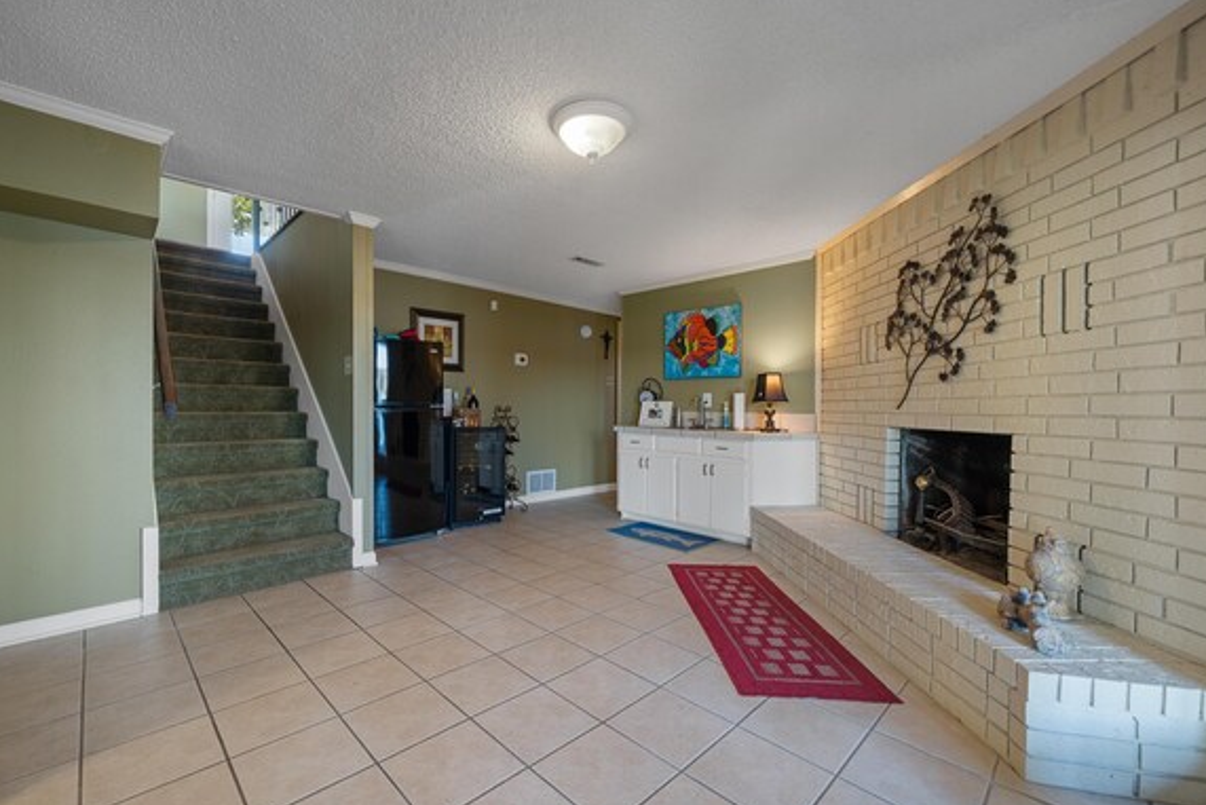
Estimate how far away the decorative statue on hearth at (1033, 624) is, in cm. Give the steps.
Edges: (1019, 587), (1046, 654)
Physical size ≈ 24.6 cm
Size in pixels = √((1046 - 1019)² + (654 - 587)²) = 72 px
Focal length ≈ 500 px
Depth = focal length · physical size / size in pixels = 500 · 24.6 / 72 = 170.8 cm
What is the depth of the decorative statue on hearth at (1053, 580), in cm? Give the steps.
Edges: (1053, 532), (1053, 616)
Physical size ≈ 29.7 cm
Size in pixels = 616 - 532 = 84 px
Depth = focal length · physical size / size in pixels = 500 · 29.7 / 84 = 176.8 cm
